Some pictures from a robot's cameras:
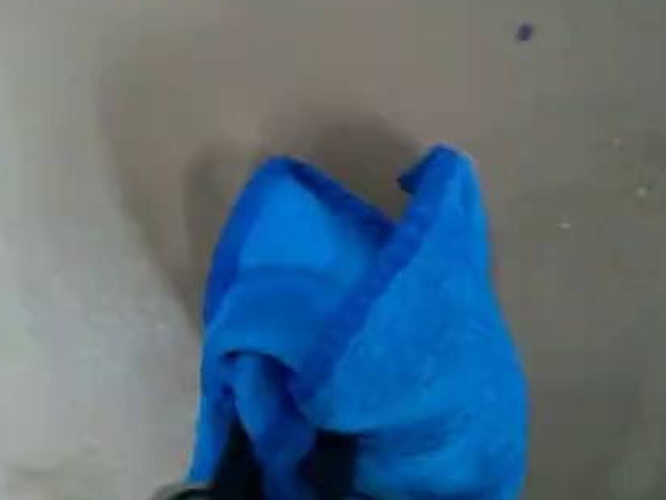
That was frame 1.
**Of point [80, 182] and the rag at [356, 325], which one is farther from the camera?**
point [80, 182]

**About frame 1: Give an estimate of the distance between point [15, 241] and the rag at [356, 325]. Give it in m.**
0.087 metres

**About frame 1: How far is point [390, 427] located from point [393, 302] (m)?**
0.026 metres

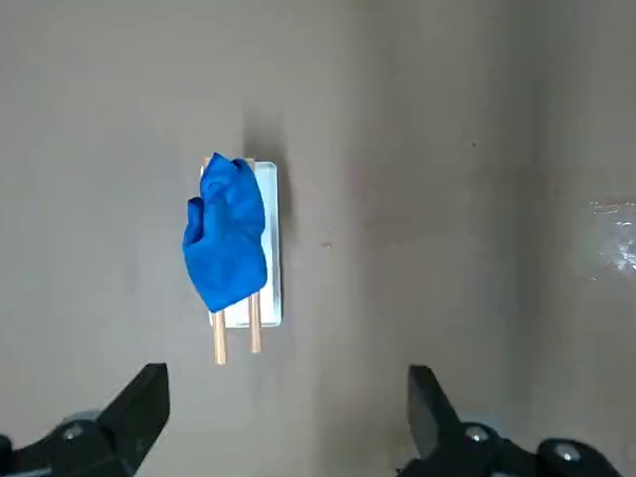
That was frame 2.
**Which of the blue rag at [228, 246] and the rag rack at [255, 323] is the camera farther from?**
the rag rack

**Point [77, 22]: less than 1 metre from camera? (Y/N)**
Y

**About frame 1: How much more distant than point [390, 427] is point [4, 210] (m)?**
0.020 metres

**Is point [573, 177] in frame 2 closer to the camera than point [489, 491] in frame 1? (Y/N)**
N

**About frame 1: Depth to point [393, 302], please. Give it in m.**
0.125 metres

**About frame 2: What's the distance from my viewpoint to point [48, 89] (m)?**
0.564 metres

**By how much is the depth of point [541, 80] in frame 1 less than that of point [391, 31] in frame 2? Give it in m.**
0.433 metres

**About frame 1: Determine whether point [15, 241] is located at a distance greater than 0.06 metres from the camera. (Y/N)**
Y

